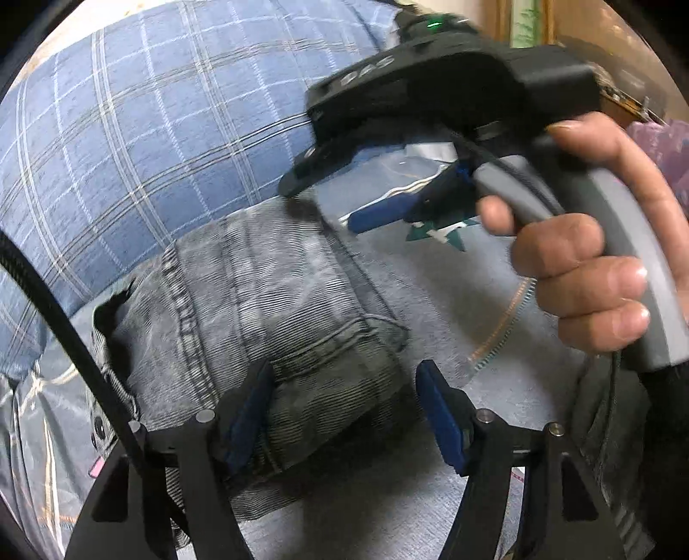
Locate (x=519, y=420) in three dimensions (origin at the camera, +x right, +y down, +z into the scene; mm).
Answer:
(129, 92, 145)

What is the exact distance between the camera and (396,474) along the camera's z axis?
0.429 feet

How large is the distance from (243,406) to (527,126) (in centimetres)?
15.5

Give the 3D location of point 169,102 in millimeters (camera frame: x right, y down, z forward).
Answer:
(-243, -268, 234)

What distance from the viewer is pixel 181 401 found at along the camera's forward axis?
4.29 inches

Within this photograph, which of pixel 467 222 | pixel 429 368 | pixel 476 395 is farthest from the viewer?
pixel 467 222

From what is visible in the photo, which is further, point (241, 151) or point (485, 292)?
point (241, 151)

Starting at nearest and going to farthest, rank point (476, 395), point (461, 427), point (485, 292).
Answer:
point (461, 427)
point (476, 395)
point (485, 292)

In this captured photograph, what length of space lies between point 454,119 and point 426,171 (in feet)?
1.165

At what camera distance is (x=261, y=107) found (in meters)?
0.319

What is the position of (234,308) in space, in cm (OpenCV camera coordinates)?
(-6.0, 0.8, 13.7)

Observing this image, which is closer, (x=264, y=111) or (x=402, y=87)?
(x=402, y=87)

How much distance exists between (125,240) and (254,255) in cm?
27.7

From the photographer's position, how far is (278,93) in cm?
32.3

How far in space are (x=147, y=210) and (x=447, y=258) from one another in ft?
1.263

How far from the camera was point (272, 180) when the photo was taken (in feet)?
1.277

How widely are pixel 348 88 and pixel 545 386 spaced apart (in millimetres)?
239

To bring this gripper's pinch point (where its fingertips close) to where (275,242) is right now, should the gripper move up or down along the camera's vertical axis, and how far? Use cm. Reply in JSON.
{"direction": "up", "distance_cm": 6.8}

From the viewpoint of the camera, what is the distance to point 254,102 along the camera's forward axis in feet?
1.014

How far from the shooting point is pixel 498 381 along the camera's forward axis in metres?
0.167

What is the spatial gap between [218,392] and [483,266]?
257 mm

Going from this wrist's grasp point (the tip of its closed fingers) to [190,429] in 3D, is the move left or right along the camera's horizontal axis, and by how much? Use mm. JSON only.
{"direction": "left", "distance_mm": 46}

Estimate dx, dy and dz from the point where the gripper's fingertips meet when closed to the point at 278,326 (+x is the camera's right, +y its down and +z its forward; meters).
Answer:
(-0.033, -0.018, 0.001)

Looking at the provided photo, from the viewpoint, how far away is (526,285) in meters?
0.228

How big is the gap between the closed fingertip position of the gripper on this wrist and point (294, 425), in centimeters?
4.0

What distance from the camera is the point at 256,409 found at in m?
0.089

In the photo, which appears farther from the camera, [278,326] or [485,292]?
[485,292]
